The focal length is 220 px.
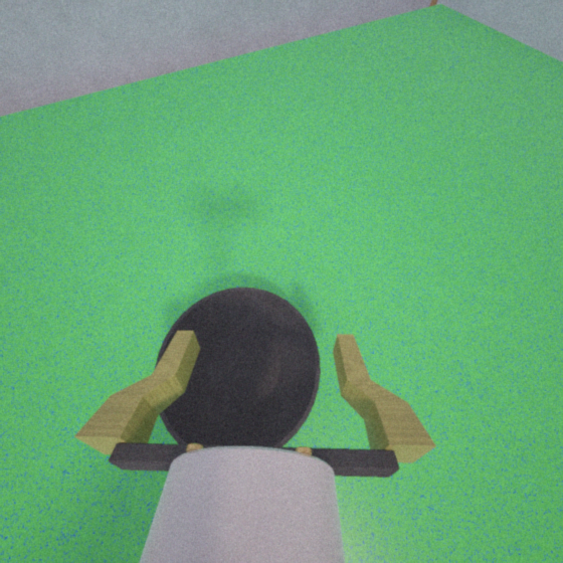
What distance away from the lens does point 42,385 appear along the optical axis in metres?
0.176

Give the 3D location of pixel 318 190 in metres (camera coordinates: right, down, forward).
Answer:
(0.046, -0.114, 0.274)

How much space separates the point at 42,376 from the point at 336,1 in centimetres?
77.7

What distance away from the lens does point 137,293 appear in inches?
8.28

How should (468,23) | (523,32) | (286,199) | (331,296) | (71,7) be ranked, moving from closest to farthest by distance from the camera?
(331,296), (286,199), (71,7), (523,32), (468,23)

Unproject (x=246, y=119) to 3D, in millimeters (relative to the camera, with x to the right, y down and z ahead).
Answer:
(-52, -241, 325)

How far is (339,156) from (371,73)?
236mm

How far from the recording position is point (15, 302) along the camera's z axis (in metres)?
0.202

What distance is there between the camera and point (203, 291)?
0.214m

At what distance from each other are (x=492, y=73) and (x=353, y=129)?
1.124 feet

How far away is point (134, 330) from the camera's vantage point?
19.6 cm

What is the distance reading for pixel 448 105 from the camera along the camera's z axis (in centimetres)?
36.3

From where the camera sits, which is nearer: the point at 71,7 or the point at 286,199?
the point at 286,199

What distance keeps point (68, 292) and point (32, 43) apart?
0.372 meters

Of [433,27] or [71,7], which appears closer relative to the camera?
[71,7]

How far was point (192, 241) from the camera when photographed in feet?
0.774

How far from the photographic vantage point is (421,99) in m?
0.367
